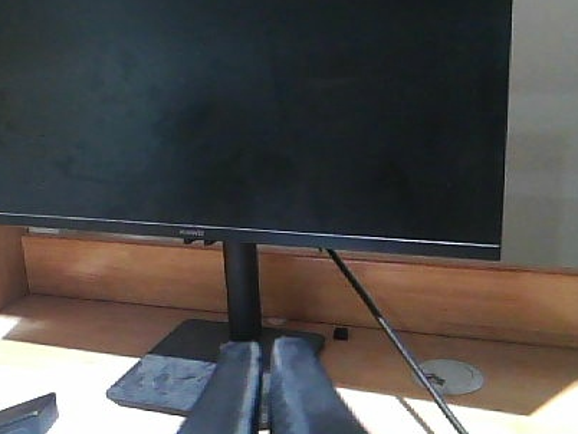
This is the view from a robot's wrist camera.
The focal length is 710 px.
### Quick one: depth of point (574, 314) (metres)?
~0.735 m

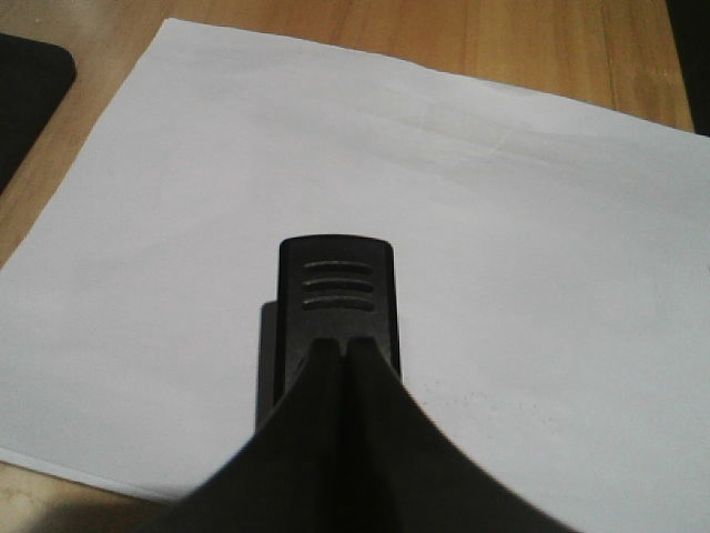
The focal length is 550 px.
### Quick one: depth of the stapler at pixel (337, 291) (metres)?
~0.161 m

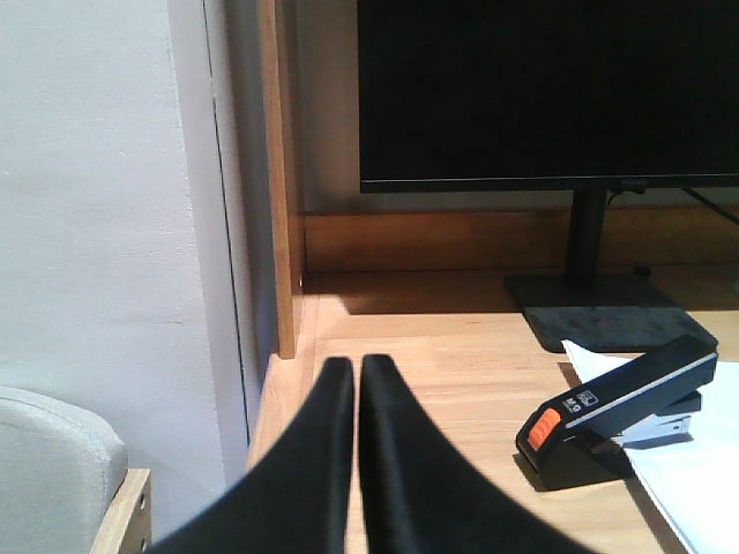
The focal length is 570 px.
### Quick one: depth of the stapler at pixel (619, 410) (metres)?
~0.398 m

